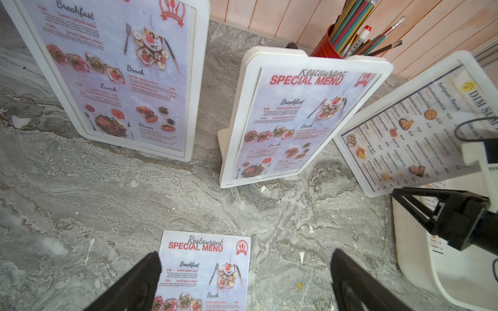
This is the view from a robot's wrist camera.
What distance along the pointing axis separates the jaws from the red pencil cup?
33.0 centimetres

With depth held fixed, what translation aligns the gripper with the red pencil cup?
Right: 15.5 centimetres and up: 11.2 centimetres

